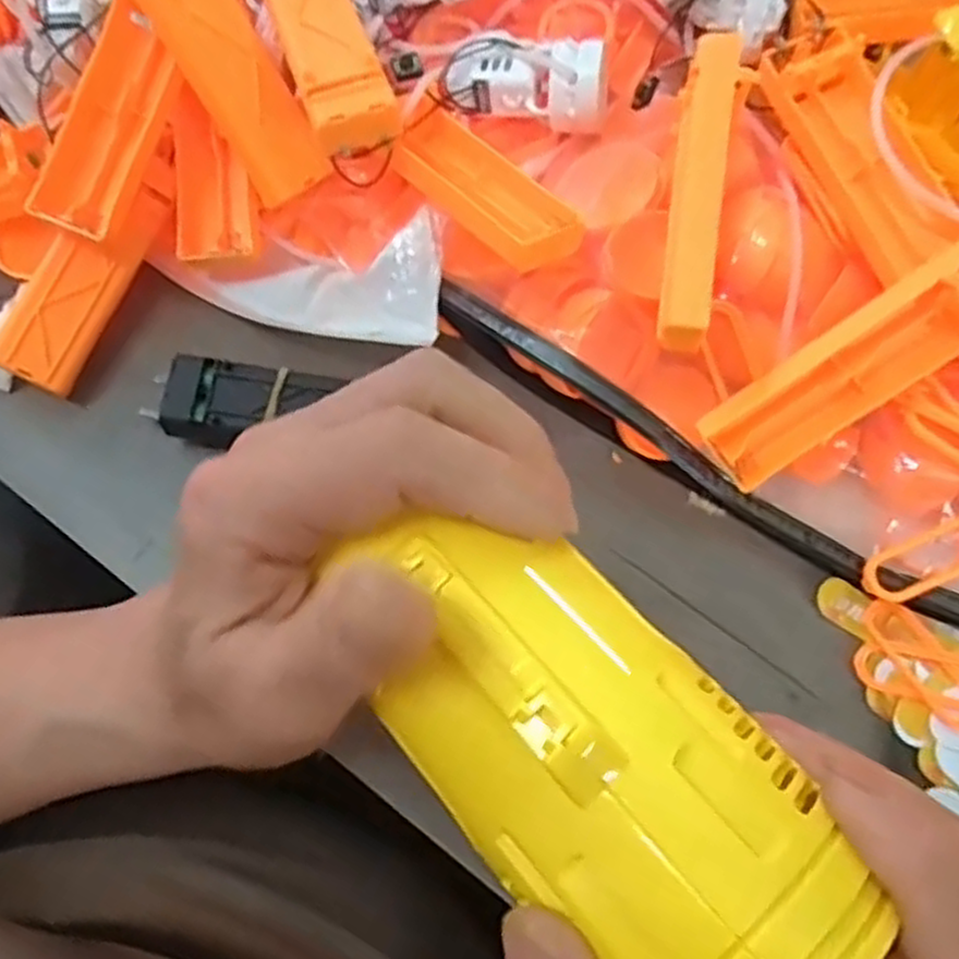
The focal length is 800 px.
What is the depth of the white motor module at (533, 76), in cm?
33.1
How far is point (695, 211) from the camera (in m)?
0.28
